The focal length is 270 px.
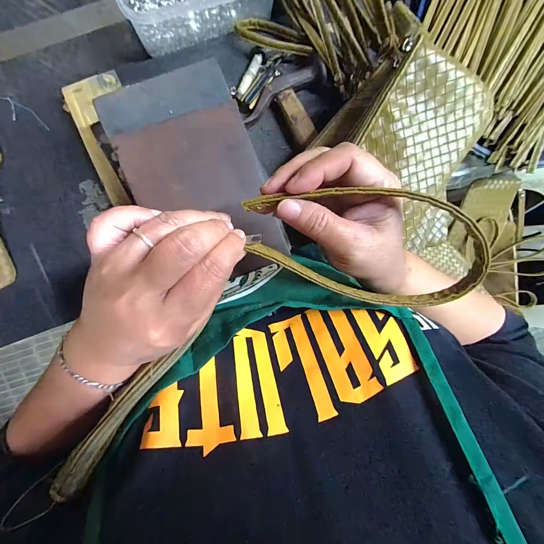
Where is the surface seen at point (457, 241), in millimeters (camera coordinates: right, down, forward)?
(428, -69, 614)

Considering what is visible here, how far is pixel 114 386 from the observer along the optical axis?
0.588 ft

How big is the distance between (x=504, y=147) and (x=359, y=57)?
259 millimetres

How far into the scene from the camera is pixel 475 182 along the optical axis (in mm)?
542

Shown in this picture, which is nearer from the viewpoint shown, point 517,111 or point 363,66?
point 363,66

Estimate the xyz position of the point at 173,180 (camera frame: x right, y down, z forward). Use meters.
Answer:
(-0.103, -0.095, 0.276)

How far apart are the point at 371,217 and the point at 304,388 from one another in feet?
0.39

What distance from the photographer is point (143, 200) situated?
0.27 metres

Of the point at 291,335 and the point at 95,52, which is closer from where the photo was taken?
the point at 291,335

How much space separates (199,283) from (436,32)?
490mm

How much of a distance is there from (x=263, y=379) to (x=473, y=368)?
14.4 centimetres

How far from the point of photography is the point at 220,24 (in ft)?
1.20

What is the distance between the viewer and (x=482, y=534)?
12.2 cm

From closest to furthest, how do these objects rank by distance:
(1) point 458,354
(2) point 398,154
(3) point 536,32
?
(1) point 458,354
(2) point 398,154
(3) point 536,32

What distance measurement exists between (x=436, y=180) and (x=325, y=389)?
238 millimetres

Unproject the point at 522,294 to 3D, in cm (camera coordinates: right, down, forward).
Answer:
(61.9, 5.7, 65.7)

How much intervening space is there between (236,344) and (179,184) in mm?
180

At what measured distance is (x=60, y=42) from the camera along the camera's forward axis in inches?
13.92

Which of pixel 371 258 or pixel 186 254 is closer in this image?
pixel 186 254

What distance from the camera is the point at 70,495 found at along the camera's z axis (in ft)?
0.54

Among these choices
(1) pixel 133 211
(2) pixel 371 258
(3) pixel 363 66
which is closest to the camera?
(1) pixel 133 211

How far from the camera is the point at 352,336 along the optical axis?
0.19m

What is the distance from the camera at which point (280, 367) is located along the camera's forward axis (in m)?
0.19
